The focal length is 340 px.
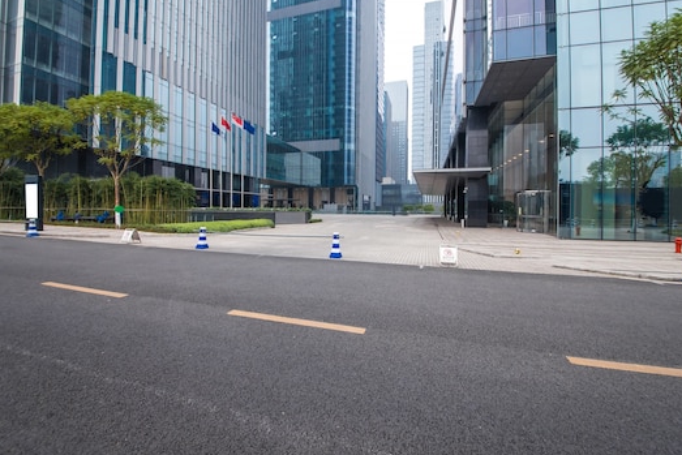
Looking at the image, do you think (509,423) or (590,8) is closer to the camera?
(509,423)

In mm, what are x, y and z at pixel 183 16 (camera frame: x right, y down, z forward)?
(-19994, -26806, 41807)

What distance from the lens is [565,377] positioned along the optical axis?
3474 mm

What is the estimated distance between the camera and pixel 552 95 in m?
21.5

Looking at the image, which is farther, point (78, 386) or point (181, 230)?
point (181, 230)

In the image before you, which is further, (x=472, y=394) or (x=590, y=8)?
(x=590, y=8)

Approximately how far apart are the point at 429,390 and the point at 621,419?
1.45 m

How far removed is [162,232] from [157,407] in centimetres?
1828

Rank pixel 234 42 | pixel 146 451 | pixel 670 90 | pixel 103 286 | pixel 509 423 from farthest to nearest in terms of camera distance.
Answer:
pixel 234 42
pixel 670 90
pixel 103 286
pixel 509 423
pixel 146 451

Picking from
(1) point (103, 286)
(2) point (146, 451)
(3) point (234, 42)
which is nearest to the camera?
(2) point (146, 451)

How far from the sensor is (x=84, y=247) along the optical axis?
1311cm

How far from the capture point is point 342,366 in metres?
3.56

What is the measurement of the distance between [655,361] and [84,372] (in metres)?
5.93

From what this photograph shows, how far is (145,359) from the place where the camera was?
3648 mm

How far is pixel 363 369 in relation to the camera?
138 inches

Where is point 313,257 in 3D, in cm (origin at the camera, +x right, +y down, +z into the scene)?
(-94, 100, 1173)

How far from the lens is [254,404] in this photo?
2.84 meters

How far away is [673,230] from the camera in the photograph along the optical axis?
18035 mm

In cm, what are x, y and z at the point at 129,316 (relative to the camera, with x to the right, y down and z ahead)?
(-309, 128, 501)

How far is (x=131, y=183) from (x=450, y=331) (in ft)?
77.7

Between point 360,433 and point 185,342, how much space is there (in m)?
2.55

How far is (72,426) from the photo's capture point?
8.19ft

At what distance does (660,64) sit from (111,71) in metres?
42.8
